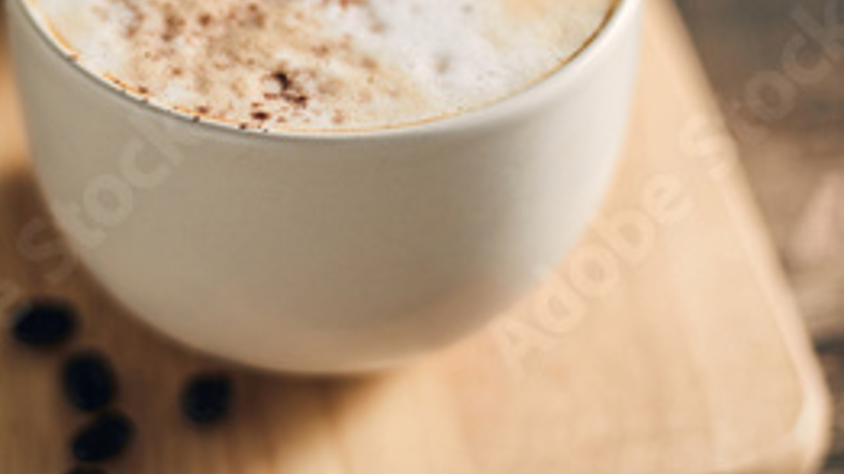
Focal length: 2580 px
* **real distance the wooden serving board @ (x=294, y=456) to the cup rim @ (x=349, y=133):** 8.1 centimetres
